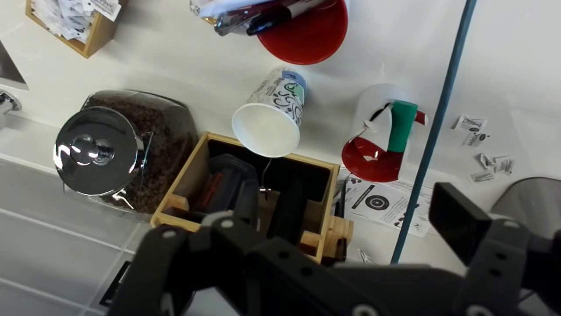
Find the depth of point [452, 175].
About 518 millimeters.
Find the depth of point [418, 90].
About 432 millimeters.
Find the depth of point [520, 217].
About 458 millimeters.
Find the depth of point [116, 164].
About 461 millimeters.
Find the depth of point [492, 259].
About 90 millimeters.
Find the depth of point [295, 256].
About 91 millimeters.
